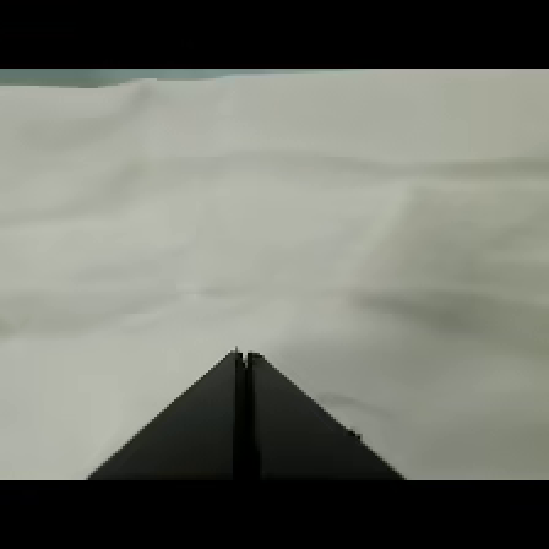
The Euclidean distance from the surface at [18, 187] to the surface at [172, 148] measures 2.6 inches.
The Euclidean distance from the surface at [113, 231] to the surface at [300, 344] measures 3.8 inches.
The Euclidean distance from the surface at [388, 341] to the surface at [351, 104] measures 4.4 inches.
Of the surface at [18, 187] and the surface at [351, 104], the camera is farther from the surface at [351, 104].
